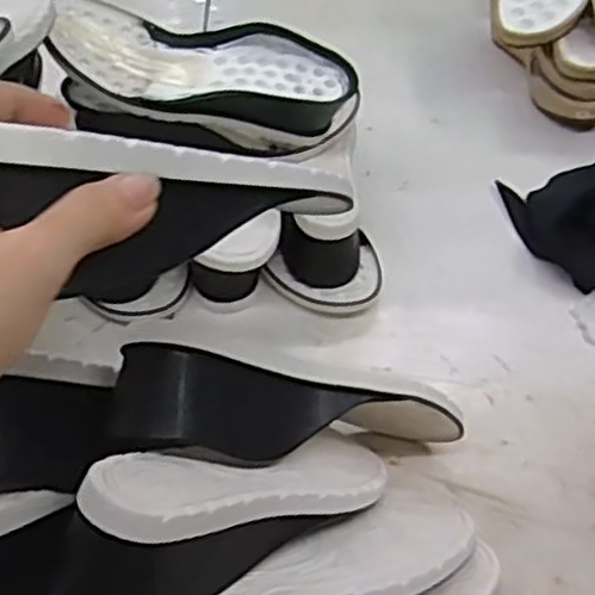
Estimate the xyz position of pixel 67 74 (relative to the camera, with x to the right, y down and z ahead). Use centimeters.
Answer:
(-15.8, -15.4, 57.1)

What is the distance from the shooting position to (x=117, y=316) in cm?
59.9

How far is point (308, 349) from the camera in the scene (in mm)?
589

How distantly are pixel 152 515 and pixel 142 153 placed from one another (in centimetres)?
14.2

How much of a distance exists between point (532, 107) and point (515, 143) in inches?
2.48

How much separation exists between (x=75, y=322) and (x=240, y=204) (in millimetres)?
298

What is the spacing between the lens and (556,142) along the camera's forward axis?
777 millimetres

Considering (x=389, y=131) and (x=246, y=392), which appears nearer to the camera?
(x=246, y=392)

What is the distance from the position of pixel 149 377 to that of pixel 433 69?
59.3 cm

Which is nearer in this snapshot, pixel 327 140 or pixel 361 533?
pixel 361 533

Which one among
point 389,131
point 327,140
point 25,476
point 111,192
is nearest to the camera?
point 111,192

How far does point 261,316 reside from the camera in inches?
23.79

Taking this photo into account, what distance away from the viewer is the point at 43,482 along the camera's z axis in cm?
35.9

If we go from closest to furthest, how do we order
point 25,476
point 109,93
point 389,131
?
point 25,476 < point 109,93 < point 389,131

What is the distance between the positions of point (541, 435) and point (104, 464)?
303 millimetres

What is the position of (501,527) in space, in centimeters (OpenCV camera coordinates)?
(12.0, 13.4, 49.0)

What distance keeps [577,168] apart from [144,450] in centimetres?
52.0

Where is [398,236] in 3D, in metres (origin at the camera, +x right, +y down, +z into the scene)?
(0.081, -0.049, 0.659)

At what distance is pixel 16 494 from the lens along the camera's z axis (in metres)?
0.354

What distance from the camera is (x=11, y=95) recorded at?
0.942 feet

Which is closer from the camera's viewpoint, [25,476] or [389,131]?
[25,476]

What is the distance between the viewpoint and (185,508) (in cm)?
34.7

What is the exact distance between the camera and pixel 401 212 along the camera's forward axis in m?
0.682
